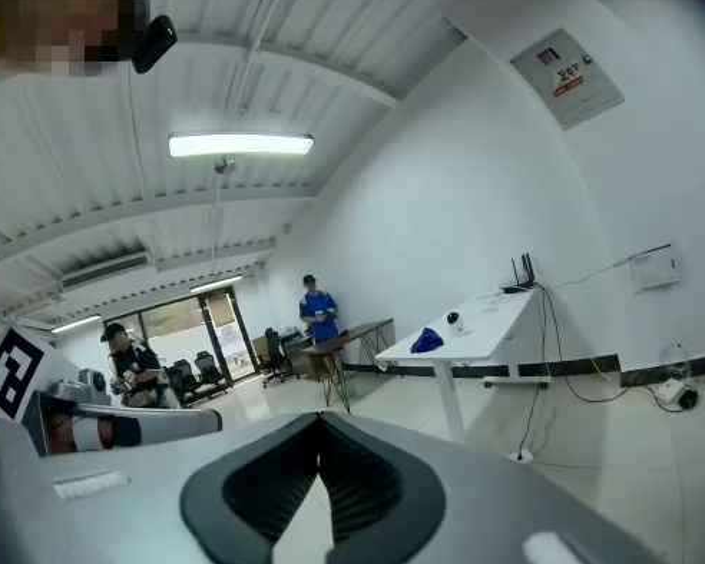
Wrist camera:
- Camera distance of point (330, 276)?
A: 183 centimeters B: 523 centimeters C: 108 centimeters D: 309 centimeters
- D
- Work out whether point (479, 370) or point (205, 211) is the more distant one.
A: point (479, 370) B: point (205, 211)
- B
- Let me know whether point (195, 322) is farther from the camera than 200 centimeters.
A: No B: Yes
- B
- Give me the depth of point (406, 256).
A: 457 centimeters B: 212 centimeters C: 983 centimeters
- B
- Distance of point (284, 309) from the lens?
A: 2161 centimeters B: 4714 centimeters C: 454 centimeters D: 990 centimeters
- C
